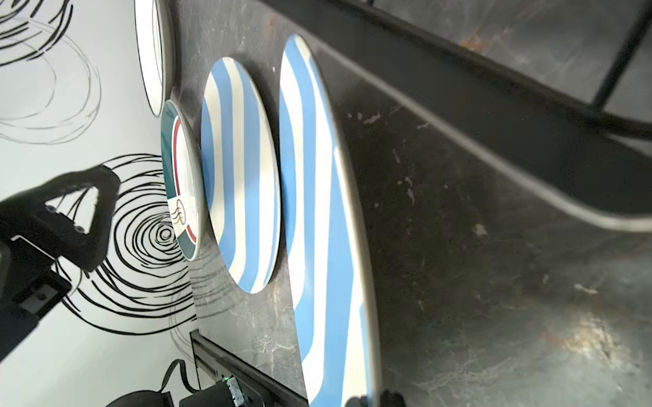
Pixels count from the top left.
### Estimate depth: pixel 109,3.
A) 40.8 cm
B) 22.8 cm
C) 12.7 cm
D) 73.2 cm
D

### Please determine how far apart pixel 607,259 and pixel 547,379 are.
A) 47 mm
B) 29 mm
A

